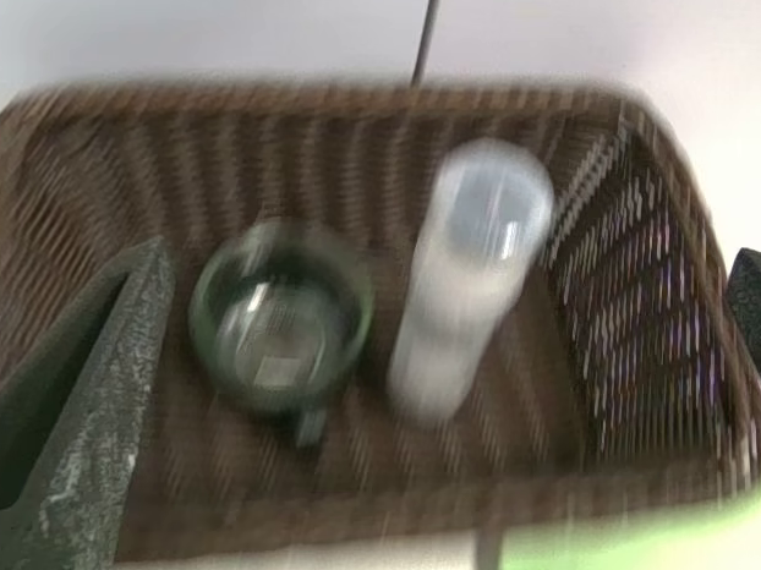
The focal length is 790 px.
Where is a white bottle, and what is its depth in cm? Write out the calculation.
Pixel: (493, 202)
Edge pixels: (412, 268), (516, 299)
Span in the image = √((516 − 412)² + (299 − 268)²) = 109 px
True span ≈ 3.8 cm
Distance = focal length × true span / span in the image = 790 × 3.8 / 109 = 27.5 cm
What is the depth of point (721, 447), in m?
0.30
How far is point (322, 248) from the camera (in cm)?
35.3
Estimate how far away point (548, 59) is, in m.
0.36
